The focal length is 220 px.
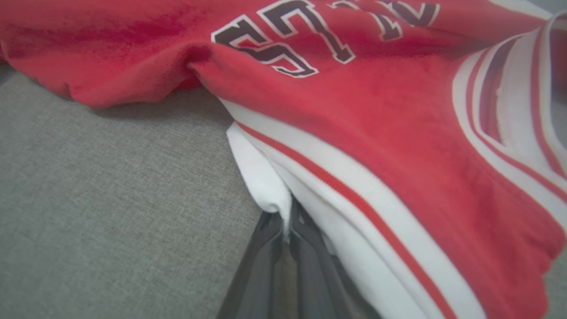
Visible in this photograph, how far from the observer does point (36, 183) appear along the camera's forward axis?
0.104 metres

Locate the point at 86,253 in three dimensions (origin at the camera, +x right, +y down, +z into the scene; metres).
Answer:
(-0.082, 0.039, 0.088)

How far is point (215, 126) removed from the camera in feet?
0.373

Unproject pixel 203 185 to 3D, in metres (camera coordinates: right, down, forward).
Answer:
(-0.036, 0.012, 0.099)

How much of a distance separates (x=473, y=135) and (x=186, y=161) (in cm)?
14.2

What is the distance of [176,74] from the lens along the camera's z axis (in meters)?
0.094

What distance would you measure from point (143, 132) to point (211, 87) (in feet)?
0.176

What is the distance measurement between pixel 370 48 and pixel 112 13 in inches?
5.86

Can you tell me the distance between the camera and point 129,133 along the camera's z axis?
0.114 metres

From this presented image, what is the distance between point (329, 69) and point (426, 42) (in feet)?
0.215

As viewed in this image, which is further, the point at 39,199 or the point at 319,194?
the point at 39,199

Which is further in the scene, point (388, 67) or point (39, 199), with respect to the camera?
point (388, 67)

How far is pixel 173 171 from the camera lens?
0.103m

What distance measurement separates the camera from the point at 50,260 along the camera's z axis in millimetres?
87

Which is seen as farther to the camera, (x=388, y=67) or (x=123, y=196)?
(x=388, y=67)

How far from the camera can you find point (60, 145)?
0.372ft

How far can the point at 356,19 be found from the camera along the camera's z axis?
0.120m

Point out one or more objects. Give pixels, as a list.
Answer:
- garment (354,111)
